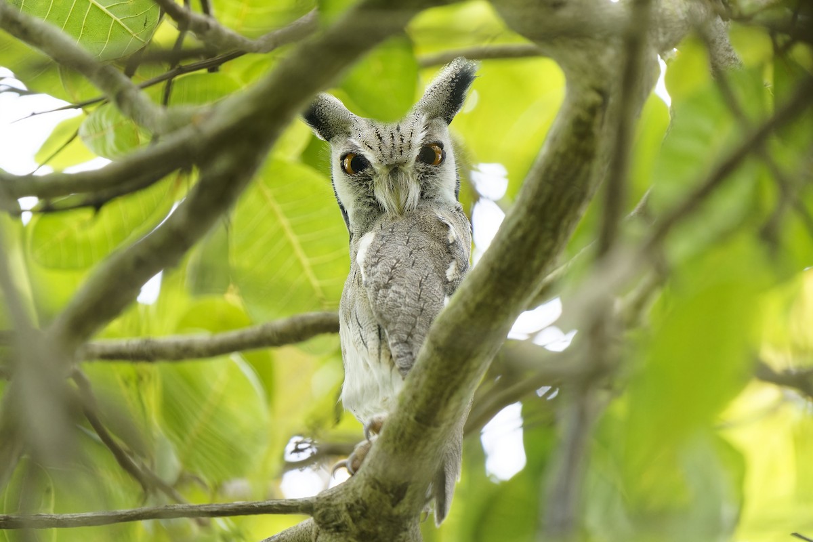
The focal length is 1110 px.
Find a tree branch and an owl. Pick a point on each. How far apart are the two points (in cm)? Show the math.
Tree branch: pixel (215, 341), depth ≈ 58.3 cm
Owl: pixel (398, 244), depth ≈ 54.6 cm
Difference across the image ≈ 10.9 cm
Depth difference = 58.3 − 54.6 = 3.7 cm
Distance = √(difference across the image² + depth difference²) = √(10.9² + 3.7²) = 11.5 cm
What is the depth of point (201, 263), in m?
0.62
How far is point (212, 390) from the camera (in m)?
0.56
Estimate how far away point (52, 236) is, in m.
0.56
